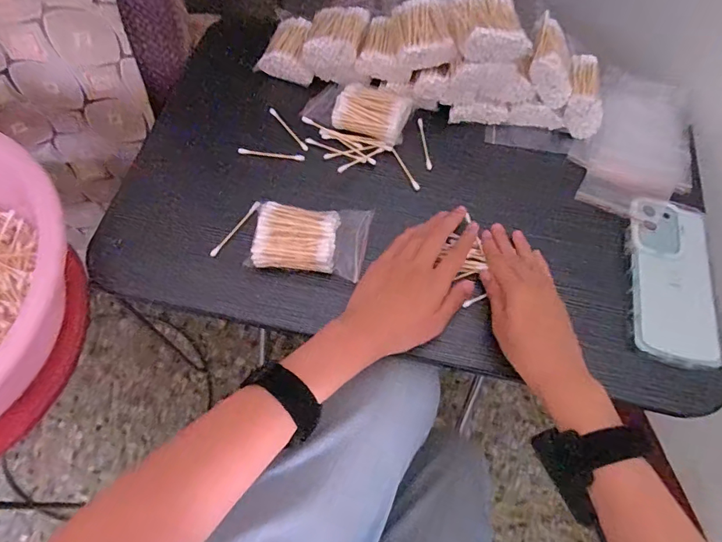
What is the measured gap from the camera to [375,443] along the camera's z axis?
383 millimetres

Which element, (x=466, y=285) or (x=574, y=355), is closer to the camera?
(x=574, y=355)

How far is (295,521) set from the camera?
366mm

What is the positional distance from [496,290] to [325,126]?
0.251 m

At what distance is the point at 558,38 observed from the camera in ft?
1.551

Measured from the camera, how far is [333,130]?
495mm

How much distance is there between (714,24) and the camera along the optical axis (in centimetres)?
61.6

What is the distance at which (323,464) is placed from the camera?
1.242 ft

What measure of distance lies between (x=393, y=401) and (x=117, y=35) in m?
0.457

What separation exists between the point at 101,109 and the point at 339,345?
0.423 m

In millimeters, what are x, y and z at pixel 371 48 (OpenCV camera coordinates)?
(11, -236, 490)

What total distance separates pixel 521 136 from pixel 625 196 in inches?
4.87

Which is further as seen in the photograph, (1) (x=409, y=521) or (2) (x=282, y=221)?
(1) (x=409, y=521)

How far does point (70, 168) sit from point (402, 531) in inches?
24.56

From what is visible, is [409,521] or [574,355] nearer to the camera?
[574,355]

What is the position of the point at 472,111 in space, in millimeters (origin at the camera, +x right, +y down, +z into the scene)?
(121, -173, 500)

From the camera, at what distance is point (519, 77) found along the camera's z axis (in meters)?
0.465

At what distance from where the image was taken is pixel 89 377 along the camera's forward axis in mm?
863

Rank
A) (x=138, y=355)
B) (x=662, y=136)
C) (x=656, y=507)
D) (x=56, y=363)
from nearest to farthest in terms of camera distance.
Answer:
(x=656, y=507), (x=56, y=363), (x=662, y=136), (x=138, y=355)

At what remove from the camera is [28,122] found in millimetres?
533

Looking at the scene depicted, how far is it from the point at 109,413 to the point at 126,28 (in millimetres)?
671

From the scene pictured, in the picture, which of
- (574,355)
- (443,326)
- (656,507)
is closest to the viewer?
(656,507)

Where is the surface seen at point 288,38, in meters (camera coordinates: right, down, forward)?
(-0.081, -0.261, 0.518)
